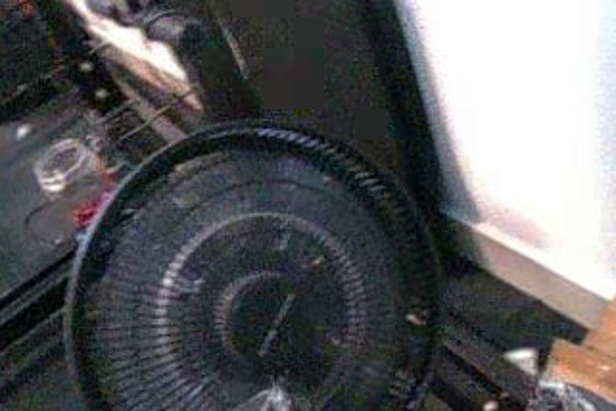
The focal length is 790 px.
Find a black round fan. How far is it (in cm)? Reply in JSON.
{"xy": [258, 258], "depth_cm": 66.8}
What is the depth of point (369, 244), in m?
0.71
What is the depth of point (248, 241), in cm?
66.4
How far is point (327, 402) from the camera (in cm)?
71.9
